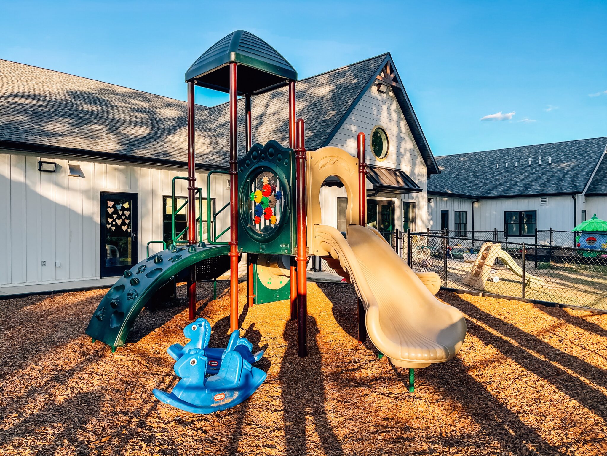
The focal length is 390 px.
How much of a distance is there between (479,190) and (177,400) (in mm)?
23384

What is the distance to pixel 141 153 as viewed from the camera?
11445 millimetres

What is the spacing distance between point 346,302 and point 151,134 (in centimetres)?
898

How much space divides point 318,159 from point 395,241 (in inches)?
289

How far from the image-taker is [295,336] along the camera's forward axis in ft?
20.9

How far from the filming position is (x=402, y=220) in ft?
51.6

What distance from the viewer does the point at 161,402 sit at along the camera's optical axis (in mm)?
4051

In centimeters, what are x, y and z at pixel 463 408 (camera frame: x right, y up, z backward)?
(158, -178, -390)

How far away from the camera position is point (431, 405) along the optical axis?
3977 mm

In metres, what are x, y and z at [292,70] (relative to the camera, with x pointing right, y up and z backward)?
(-0.18, 2.61, -6.53)

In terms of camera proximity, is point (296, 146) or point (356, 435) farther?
point (296, 146)

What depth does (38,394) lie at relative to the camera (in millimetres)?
4129

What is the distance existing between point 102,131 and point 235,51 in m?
7.89

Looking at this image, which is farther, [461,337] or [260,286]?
[260,286]

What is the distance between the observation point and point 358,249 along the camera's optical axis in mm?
5715

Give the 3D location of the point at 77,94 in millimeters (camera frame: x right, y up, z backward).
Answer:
(-7854, 4630, -13711)

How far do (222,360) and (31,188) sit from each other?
28.3ft

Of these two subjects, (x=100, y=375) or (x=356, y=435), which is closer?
(x=356, y=435)

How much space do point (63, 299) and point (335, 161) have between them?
22.2ft

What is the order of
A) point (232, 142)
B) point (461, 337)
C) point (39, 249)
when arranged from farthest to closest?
point (39, 249) → point (232, 142) → point (461, 337)

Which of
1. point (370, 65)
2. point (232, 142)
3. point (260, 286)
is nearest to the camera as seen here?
point (232, 142)

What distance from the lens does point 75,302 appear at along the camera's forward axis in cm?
842

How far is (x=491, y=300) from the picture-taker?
27.8 ft
